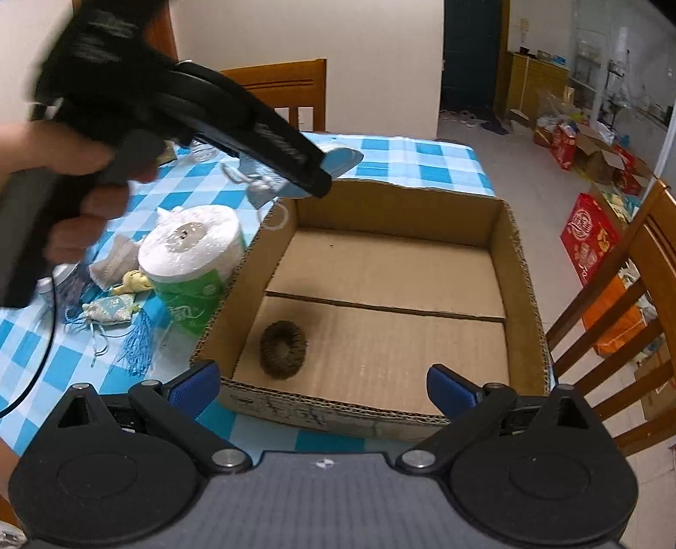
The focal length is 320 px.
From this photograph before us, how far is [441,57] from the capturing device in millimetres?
1546

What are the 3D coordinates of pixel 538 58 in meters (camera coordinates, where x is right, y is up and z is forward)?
(2.169, 2.350, 2.344)

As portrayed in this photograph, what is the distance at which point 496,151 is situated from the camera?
2304 mm

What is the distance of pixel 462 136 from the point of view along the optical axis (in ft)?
8.23

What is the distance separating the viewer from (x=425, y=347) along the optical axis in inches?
10.51

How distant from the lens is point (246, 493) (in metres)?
0.05

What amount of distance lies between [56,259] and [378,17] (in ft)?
6.63

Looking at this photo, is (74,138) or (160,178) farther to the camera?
(160,178)

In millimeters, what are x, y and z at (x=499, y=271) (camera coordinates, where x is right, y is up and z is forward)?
(171, 5, 310)

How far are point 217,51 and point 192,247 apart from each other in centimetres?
211.6

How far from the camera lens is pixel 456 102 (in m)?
3.02

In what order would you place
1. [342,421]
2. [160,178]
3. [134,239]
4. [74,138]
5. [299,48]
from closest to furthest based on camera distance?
[74,138] → [342,421] → [134,239] → [160,178] → [299,48]

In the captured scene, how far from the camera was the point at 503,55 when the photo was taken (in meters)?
2.56

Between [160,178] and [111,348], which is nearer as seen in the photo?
[111,348]

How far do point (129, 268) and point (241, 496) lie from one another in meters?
0.40

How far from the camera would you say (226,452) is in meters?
0.06

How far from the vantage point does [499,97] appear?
2.89 metres

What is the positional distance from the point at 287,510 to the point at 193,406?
0.08 m

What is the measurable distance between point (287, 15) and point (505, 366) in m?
2.08

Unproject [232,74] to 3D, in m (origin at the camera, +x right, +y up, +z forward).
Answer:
(-0.325, 0.637, 0.833)

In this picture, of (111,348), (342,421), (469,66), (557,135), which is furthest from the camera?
(469,66)

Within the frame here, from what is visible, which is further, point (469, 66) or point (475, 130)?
point (469, 66)

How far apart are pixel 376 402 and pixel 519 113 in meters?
3.66
